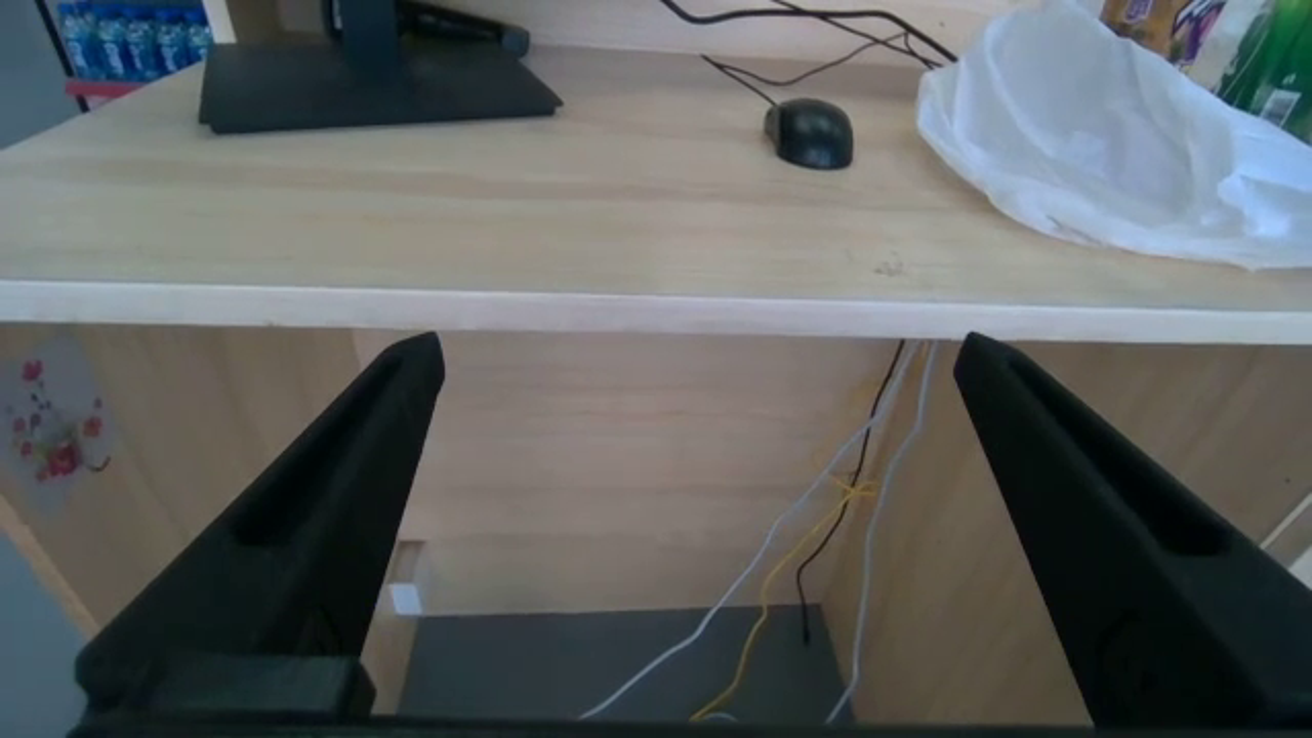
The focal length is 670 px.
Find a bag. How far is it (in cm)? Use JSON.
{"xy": [1110, 134], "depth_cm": 33.7}
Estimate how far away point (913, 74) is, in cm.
65.1
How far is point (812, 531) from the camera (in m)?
1.09
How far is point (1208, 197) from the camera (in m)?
0.29
